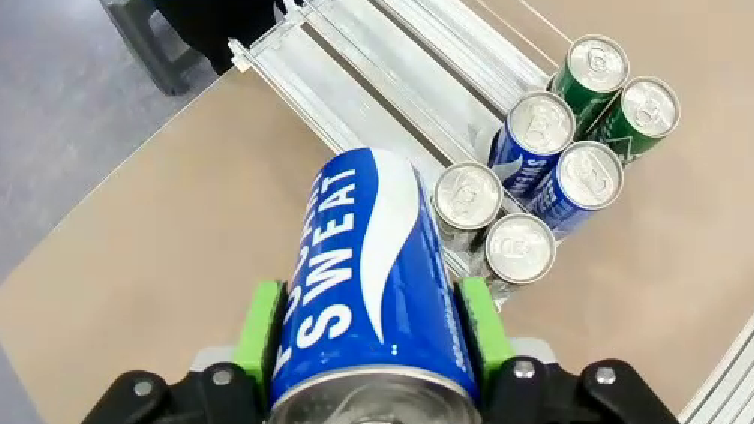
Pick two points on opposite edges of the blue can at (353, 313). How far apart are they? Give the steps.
True span ≈ 4.1 cm
Edge pixels: (286, 310), (457, 319)
Span in pixels = √((457 − 286)² + (319 − 310)²) = 171 px
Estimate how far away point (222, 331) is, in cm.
48.8
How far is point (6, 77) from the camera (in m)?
1.67
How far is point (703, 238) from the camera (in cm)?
48.0
